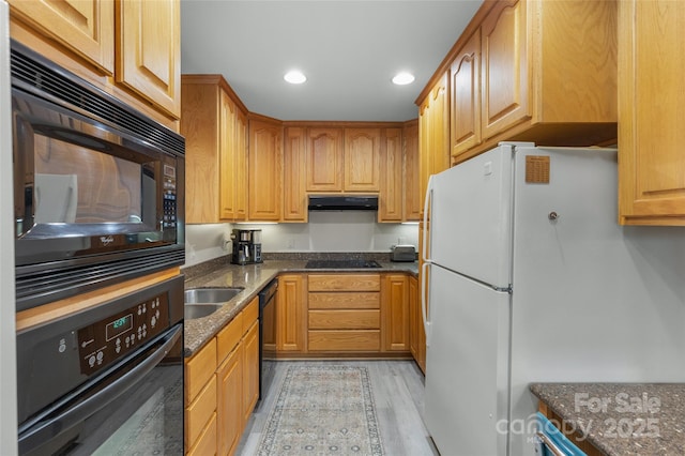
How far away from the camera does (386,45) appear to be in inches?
74.3

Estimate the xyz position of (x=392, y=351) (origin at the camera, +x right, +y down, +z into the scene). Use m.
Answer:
(0.49, 1.22, 3.06)

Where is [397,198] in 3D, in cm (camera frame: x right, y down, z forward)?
(60, -32, 337)

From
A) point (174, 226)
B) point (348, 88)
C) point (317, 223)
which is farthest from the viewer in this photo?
point (317, 223)

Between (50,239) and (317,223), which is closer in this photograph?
(50,239)

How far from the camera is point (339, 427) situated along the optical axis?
204cm

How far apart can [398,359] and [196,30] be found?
10.1 feet

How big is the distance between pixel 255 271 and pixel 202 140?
3.97 ft

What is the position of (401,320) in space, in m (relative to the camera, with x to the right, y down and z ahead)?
(0.58, 0.91, 3.06)

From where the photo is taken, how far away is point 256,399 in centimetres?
212

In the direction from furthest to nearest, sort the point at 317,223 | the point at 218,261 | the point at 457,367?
the point at 317,223 > the point at 218,261 > the point at 457,367

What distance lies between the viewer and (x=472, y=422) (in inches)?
51.9

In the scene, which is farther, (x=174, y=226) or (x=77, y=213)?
(x=174, y=226)

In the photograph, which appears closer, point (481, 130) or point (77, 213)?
point (77, 213)

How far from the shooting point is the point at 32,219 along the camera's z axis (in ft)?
1.64

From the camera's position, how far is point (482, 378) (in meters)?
1.24

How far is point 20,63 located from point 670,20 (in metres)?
1.56

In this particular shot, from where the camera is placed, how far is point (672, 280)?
1105 millimetres

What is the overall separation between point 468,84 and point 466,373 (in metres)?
1.50

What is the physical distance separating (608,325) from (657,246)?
1.08 ft

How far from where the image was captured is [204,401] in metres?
1.25

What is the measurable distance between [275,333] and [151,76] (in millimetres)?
2244

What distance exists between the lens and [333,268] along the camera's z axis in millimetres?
3117
